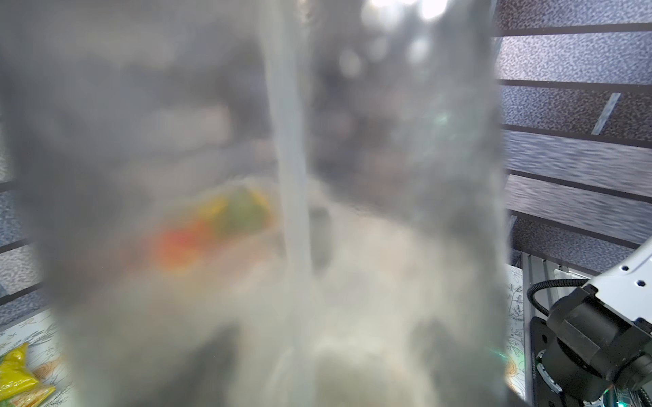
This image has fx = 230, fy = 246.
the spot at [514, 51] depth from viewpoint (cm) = 47.2
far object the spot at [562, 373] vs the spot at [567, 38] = spot at [567, 38]
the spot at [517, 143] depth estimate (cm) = 51.9
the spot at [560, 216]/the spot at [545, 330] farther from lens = spot at [560, 216]
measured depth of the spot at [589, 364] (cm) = 27.3
